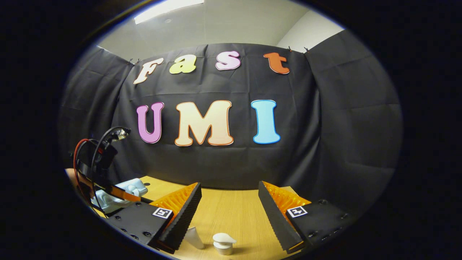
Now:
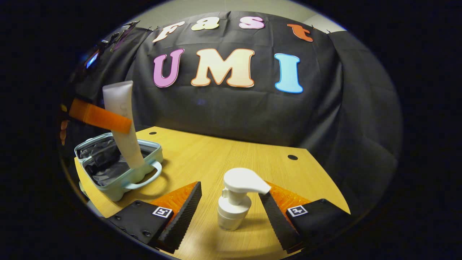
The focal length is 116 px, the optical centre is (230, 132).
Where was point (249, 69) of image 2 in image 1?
[228, 124]
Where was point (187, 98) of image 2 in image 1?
[173, 155]
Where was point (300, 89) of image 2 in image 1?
[277, 138]
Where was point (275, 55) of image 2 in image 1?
[252, 103]
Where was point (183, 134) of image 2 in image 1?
[175, 187]
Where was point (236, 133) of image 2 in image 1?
[223, 184]
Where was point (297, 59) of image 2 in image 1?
[273, 103]
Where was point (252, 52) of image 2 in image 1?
[229, 103]
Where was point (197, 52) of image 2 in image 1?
[177, 107]
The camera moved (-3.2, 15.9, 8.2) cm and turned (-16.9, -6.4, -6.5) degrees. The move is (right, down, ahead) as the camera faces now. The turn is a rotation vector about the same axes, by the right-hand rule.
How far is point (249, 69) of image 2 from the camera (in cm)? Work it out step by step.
Same point in image 1: (228, 124)
Lens distortion: too large to triangulate
Depth ~ 55.8 cm
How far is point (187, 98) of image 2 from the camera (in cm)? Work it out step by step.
Same point in image 1: (173, 155)
Lens distortion: too large to triangulate
Depth ~ 64.5 cm
